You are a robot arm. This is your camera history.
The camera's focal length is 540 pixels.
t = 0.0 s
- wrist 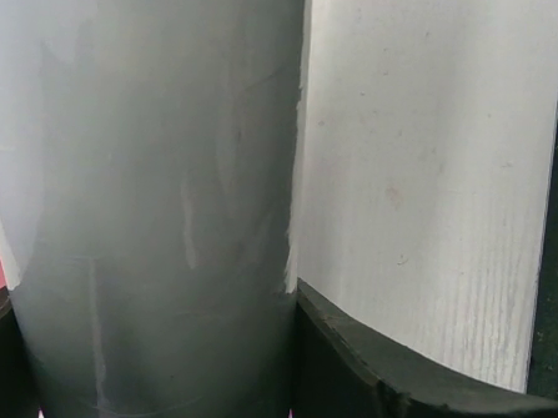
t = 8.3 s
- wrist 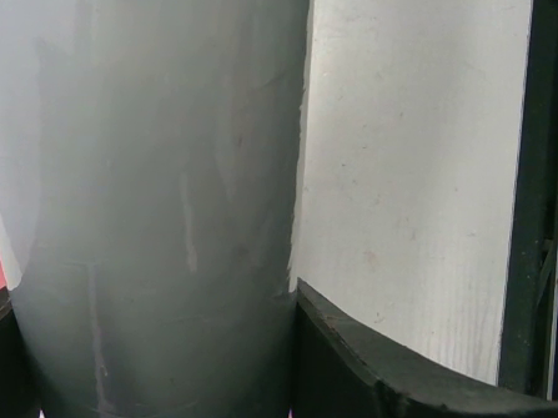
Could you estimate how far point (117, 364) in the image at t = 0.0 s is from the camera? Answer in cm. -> Around 9.3 centimeters
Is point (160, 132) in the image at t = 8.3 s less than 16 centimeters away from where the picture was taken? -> Yes
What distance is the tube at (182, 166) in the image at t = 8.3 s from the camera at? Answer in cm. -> Around 7.9 centimeters
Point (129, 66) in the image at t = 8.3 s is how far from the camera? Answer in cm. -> Around 7.0 centimeters
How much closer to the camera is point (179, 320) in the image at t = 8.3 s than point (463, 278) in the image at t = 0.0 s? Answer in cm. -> 18.7 centimeters
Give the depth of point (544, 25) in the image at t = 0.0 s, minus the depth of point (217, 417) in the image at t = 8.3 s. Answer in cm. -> 18.1 centimeters
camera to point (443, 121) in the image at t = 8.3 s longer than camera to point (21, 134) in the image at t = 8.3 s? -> Yes
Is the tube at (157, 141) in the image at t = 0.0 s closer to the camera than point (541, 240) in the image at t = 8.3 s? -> Yes
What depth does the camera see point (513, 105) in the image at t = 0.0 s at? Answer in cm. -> Around 28.5 centimeters
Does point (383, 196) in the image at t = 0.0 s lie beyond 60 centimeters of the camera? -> No
